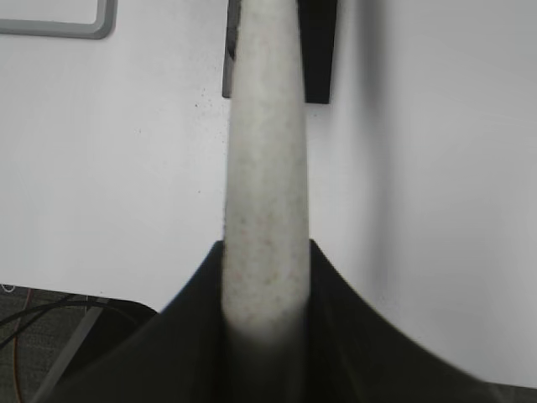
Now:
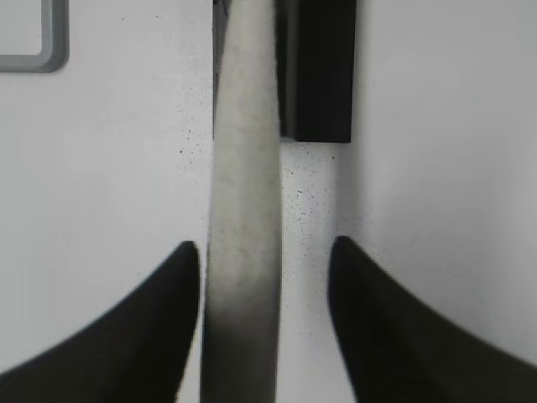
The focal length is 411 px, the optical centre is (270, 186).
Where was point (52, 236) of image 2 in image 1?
[89, 168]
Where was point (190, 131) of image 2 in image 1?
[205, 89]
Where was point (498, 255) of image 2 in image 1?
[441, 198]
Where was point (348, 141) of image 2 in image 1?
[327, 102]
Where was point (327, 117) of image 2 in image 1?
[311, 83]
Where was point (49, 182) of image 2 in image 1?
[90, 124]
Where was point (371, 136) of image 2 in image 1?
[345, 99]
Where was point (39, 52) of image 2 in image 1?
[93, 22]
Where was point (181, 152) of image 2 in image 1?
[196, 105]
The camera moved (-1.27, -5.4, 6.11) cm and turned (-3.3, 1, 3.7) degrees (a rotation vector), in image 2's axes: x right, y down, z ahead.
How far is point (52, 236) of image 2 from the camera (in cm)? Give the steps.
Match in image 1: (89, 168)
Lens distortion: small
Corrected for the turn = (89, 168) rotated by (3.3, -1, -3.7) degrees = (78, 156)
Shift in y = 156 − 236 = -80 px
Pixels from centre = 156 − 186 = -30 px
Depth = (focal length × move down − pixels from centre × move ahead) ÷ shift = (411 × (-5.4) − (-30) × 6.11) ÷ (-80) = (-2219.4 − (-183.3)) ÷ (-80) = -2036.1 ÷ (-80) = 25.5 cm
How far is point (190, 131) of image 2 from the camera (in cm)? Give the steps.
Match in image 1: (205, 89)
Lens distortion: small
Corrected for the turn = (205, 89) rotated by (3.3, -1, -3.7) degrees = (190, 68)
Shift in y = 68 − 131 = -63 px
Pixels from centre = 68 − 186 = -118 px
Depth = (focal length × move down − pixels from centre × move ahead) ÷ shift = (411 × (-5.4) − (-118) × 6.11) ÷ (-63) = (-2219.4 − (-720.98)) ÷ (-63) = -1498.42 ÷ (-63) = 23.8 cm
